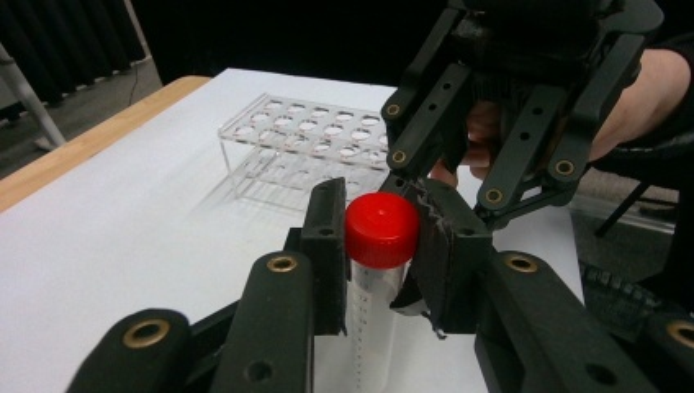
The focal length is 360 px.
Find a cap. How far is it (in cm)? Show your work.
Position in the image: (382, 216)
Opposite edges: (382, 192), (382, 267)
Size in the image = 267 - 192 = 75 px
Real size ~ 1.9 cm
Distance from the camera = focal length * real size / size in the image = 360 * 1.9 / 75 = 9.1 cm
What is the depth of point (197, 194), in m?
0.348
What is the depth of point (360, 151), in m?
0.275
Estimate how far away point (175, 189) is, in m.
0.355
